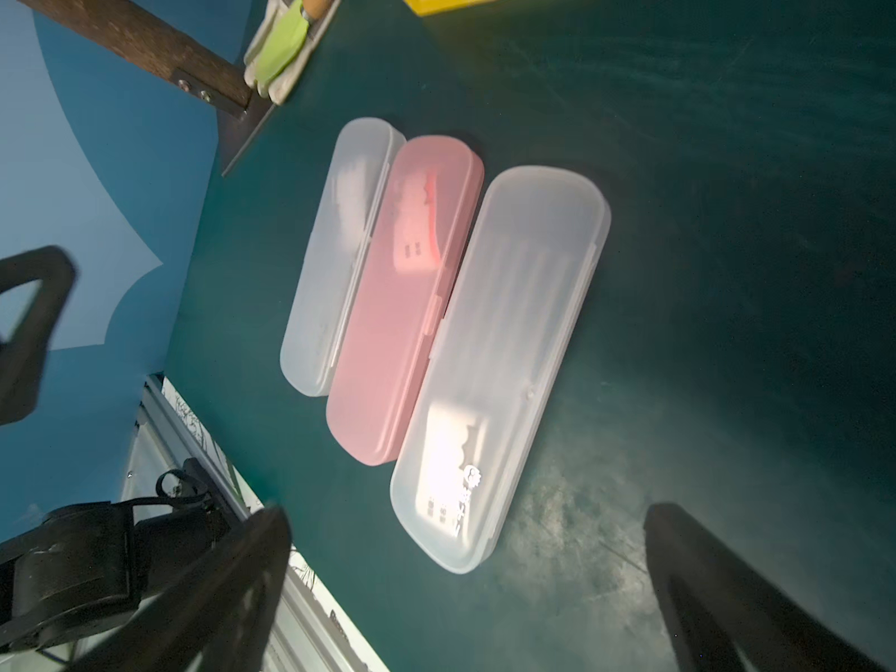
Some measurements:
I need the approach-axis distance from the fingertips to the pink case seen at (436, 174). About 21.4 centimetres, forward only.
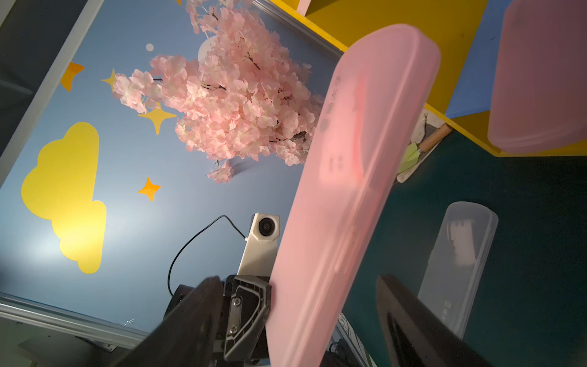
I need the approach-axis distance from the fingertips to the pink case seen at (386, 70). About 5.3 centimetres, forward only.
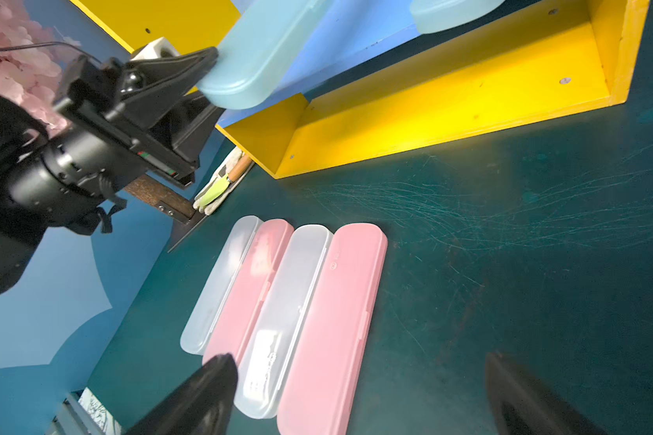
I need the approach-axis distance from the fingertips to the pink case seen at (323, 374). About 11.0 centimetres, forward only.
